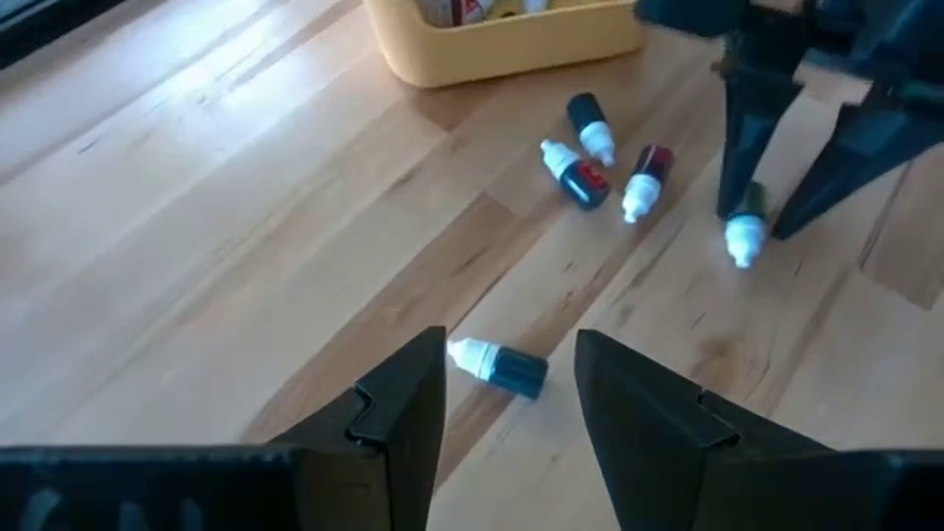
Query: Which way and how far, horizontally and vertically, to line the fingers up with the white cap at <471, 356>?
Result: About 12 mm to the left and 59 mm down.
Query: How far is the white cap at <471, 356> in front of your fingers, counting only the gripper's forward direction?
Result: 100 mm forward.
